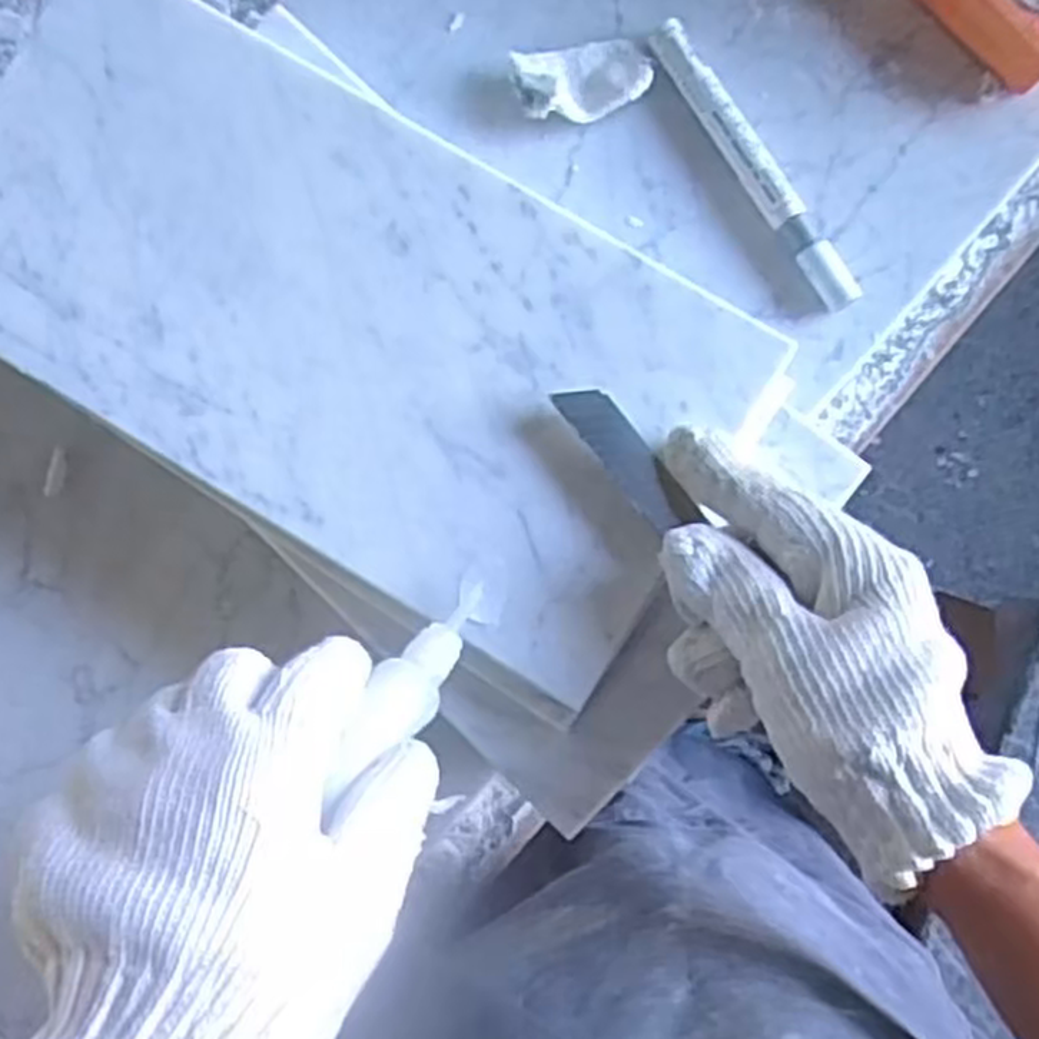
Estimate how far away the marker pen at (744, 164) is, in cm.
43.7
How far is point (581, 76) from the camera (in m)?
0.437
